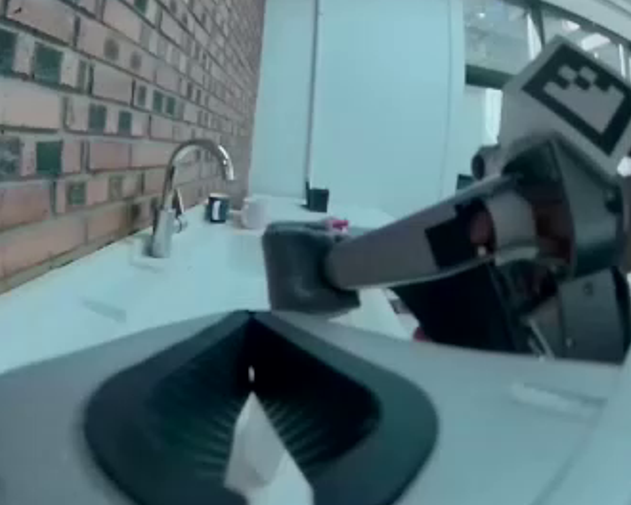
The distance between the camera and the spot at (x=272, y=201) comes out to 5.0 feet.
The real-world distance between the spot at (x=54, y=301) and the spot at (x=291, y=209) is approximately 3.8 feet.
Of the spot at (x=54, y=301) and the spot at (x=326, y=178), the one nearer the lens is the spot at (x=54, y=301).
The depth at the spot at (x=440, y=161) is 6.2 feet.
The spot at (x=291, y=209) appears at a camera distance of 4.6 feet.
